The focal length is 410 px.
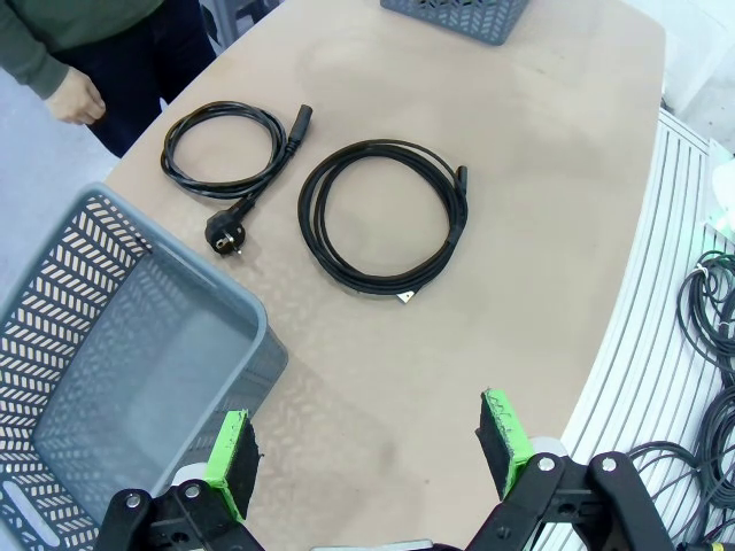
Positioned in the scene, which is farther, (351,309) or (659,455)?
(659,455)

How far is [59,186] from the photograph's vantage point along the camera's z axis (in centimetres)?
137.8

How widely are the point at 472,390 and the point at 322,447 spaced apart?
0.146m

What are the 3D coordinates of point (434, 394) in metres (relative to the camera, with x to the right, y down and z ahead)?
(0.054, 0.088, 0.367)

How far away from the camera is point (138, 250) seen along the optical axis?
38.7cm

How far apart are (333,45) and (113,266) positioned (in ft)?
1.302

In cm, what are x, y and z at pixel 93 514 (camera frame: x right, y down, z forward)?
(-29.4, 22.8, 31.9)

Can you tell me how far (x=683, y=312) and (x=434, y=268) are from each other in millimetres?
478

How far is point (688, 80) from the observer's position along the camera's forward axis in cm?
74.8

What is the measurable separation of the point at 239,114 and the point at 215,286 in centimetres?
26.8

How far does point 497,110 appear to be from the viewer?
0.461m

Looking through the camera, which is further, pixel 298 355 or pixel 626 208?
pixel 626 208

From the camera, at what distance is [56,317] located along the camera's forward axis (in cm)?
32.2

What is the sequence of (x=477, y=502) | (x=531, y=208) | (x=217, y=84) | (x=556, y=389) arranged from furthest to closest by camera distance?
(x=217, y=84) > (x=531, y=208) > (x=556, y=389) > (x=477, y=502)

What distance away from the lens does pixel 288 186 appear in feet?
1.397

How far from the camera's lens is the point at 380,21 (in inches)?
20.00

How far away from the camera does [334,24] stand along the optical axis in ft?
1.656

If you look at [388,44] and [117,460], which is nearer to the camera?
[117,460]

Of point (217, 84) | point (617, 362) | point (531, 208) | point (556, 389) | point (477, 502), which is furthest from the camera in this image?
point (617, 362)

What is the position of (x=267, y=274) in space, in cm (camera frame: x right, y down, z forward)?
(-10.6, -2.2, 39.7)

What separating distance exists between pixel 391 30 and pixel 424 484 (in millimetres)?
568

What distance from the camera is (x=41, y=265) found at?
279 millimetres

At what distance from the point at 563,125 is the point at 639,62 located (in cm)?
27.2
